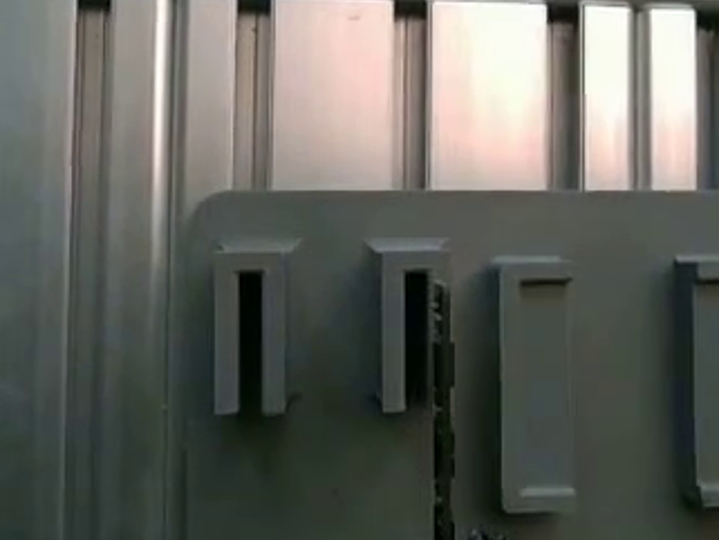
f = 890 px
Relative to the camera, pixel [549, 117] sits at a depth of 226 millimeters.
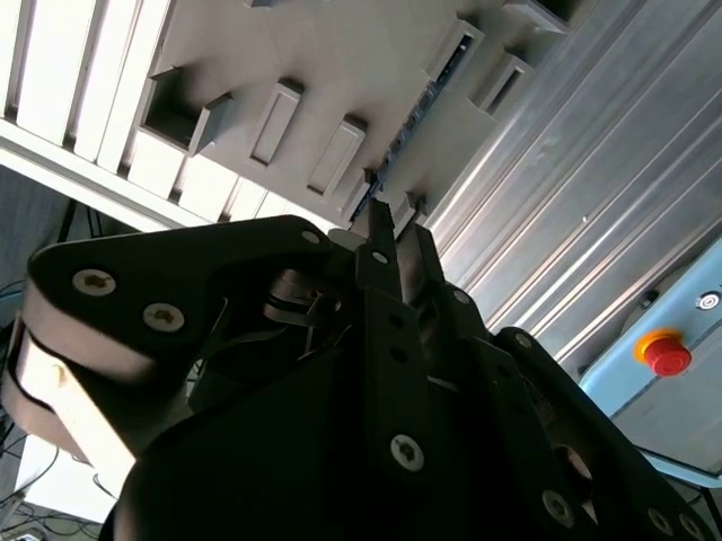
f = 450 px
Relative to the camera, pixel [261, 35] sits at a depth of 272 millimeters.
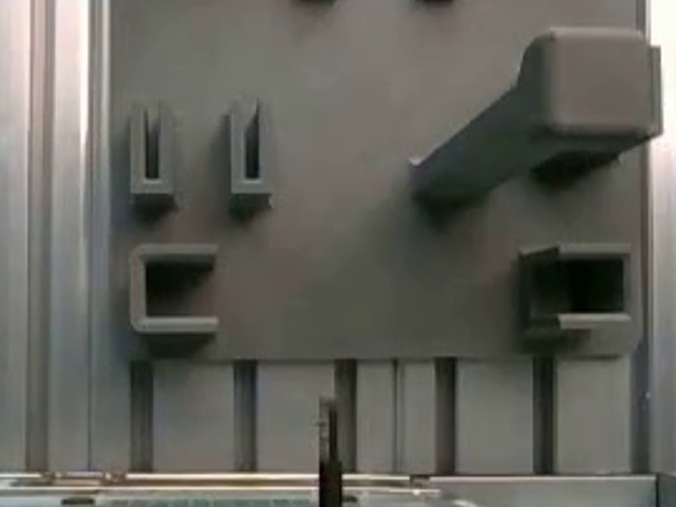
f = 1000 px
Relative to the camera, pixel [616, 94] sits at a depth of 260 millimeters.
